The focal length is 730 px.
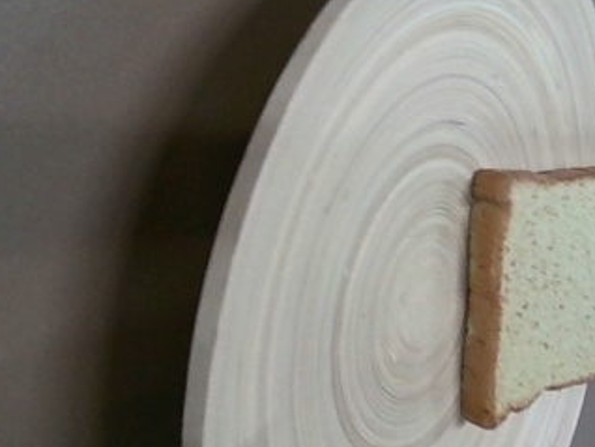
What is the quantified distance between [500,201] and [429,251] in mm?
40

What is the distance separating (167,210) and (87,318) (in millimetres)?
35

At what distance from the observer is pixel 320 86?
18.2 cm

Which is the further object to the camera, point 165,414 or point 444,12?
point 444,12

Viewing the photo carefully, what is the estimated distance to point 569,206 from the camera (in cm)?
32.8

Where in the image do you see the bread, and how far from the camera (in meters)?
(562, 287), 0.335 meters

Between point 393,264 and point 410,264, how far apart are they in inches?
0.54

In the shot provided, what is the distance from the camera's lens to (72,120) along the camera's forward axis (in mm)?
172

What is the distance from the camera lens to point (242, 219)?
0.529 ft

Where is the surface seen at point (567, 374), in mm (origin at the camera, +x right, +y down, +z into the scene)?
(135, 76, 349)

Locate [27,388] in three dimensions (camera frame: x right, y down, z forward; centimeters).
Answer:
(-6.2, 3.8, 17.3)

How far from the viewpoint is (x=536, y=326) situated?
12.89 inches

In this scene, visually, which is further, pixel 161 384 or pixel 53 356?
pixel 161 384

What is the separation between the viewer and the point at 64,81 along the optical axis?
0.17 m

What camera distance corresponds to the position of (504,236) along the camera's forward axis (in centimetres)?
30.4

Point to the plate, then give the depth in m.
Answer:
(367,259), 0.256 m

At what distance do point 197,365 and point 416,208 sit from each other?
0.14 m

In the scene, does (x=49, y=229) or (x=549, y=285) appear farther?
(x=549, y=285)

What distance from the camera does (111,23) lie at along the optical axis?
177 millimetres
